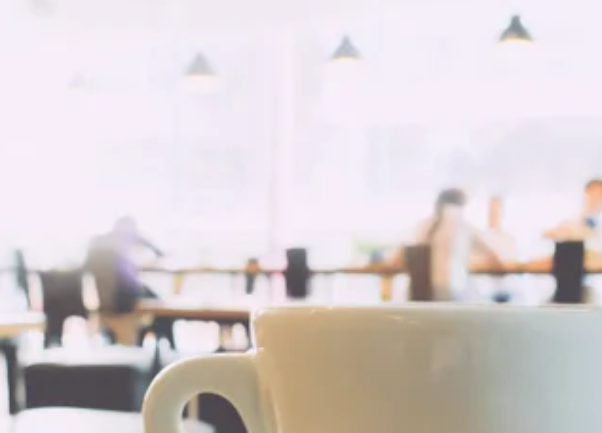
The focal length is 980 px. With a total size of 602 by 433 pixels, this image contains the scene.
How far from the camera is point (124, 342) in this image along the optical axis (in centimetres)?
592

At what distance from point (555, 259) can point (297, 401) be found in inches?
84.6

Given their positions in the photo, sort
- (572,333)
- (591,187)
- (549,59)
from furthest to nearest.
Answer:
(549,59), (591,187), (572,333)

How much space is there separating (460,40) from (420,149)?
0.96 metres

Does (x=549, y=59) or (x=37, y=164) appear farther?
(x=37, y=164)

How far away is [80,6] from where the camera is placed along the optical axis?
9.75 m

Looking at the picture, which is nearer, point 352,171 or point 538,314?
point 538,314

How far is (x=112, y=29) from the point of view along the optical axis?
966 centimetres

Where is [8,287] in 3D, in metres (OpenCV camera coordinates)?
(-2.87, 0.69, 9.47)

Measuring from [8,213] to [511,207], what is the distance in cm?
519

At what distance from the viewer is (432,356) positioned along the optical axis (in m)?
0.32

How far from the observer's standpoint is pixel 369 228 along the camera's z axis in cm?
877

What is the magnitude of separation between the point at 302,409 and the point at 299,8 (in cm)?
879

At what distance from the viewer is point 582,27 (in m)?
8.15

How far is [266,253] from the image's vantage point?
8.86m

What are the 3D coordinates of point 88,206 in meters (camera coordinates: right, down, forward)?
(-2.15, -0.11, 9.85)

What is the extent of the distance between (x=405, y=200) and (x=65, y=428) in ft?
22.2

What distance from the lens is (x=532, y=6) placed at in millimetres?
8265

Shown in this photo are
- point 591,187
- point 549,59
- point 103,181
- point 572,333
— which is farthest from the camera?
point 103,181

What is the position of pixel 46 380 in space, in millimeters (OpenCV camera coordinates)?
(-930, 599, 3520)

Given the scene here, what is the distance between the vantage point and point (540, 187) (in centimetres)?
836

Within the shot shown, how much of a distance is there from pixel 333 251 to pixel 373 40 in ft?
6.18

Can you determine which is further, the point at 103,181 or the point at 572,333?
the point at 103,181
